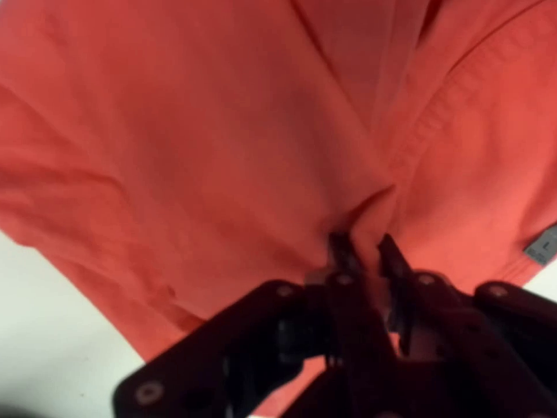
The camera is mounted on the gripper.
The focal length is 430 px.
Query: How far is the spot at (41, 161) from where the picture was taken?
Result: 16.9cm
Query: Distance of the spot at (468, 107) from the lens?
Result: 16.1cm
Query: The spot at (417, 350) — depth?
Result: 11.9cm
